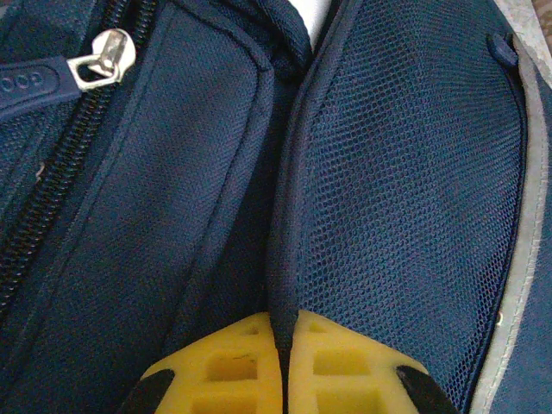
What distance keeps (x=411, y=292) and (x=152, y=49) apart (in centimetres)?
10.4

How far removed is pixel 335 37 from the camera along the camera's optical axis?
0.10m

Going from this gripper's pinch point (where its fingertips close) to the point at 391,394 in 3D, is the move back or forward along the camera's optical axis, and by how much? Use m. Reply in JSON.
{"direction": "back", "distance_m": 0.038}

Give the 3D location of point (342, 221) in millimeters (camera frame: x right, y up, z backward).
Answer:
(17, -4, -92)

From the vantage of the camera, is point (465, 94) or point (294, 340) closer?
point (294, 340)

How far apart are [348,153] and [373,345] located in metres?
0.05

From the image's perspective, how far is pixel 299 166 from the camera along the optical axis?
89mm

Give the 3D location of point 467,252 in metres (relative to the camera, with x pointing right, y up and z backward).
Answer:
(0.066, -0.016, -0.116)

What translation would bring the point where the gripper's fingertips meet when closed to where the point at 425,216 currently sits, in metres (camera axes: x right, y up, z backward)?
(0.044, 0.031, -0.012)

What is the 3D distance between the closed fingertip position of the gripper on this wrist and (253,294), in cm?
1.3

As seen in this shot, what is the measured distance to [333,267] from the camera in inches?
3.46

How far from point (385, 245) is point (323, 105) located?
44 millimetres

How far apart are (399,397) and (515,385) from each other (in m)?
0.09

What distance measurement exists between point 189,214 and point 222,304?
0.03 meters

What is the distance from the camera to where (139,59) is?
0.09m

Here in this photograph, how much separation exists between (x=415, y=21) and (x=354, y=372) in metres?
0.12

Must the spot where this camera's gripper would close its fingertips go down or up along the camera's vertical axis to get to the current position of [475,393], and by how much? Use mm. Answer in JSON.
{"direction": "down", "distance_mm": 25}

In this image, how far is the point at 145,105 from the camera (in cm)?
9.2

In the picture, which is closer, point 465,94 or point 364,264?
point 364,264

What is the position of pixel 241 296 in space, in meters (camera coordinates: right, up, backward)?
(-0.010, -0.025, -0.095)

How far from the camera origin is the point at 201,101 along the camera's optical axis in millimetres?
98

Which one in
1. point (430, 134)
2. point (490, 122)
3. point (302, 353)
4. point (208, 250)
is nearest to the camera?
point (302, 353)

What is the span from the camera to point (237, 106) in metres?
0.10

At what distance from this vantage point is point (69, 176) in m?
0.08

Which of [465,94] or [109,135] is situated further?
[465,94]

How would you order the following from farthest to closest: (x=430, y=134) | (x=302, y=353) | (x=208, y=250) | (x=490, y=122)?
(x=490, y=122) → (x=430, y=134) → (x=208, y=250) → (x=302, y=353)

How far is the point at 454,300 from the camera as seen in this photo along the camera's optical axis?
109mm
